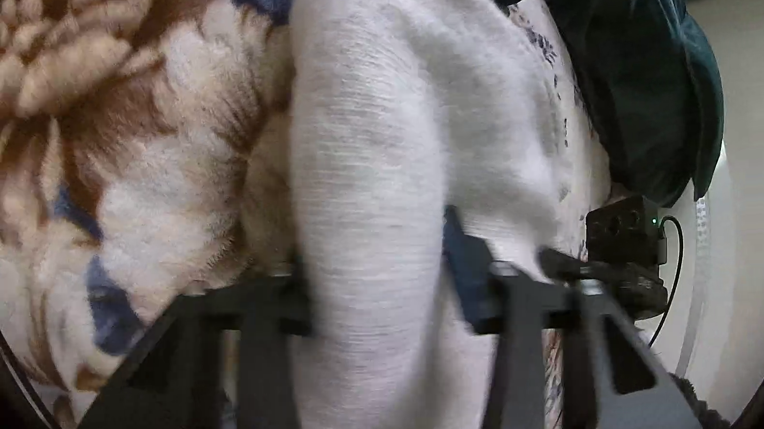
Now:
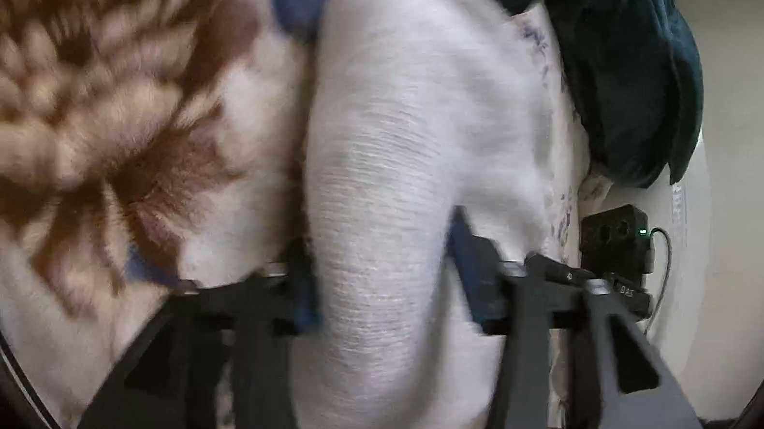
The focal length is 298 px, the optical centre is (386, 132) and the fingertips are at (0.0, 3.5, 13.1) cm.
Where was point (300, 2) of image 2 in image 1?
out of view
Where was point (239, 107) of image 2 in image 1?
[179, 64]
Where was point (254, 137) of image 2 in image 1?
[189, 94]
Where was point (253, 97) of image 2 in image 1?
[195, 56]
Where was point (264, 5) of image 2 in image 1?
out of view
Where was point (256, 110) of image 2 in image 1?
[196, 69]
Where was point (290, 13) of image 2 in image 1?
out of view
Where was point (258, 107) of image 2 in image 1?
[198, 66]
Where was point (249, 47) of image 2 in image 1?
[199, 12]
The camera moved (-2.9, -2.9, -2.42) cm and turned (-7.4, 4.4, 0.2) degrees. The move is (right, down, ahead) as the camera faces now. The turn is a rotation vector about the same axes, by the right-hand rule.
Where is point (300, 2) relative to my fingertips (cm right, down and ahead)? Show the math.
Match in image 1: out of view, so can't triangulate
Estimated depth ≈ 13.4 cm
Right of the camera ≈ -4.3 cm
Down from the camera ≈ -6.5 cm
Offset = (right, down, depth) - fingertips = (-4.3, -6.5, 13.4) - (0.0, 3.5, 13.1) = (-4.3, -10.0, 0.3) cm
If I closed now, would that point be between the fingertips? no
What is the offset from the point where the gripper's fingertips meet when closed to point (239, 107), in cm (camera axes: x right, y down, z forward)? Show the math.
Match in image 1: (179, 64)
Lens distortion: too large to triangulate
Estimated depth ≈ 11.1 cm
Right of the camera ≈ -6.0 cm
Down from the camera ≈ -1.0 cm
Offset = (right, down, depth) - fingertips = (-6.0, -1.0, 11.1) - (0.0, 3.5, 13.1) = (-6.0, -4.5, -2.0) cm
If I closed now, would that point be between the fingertips? no
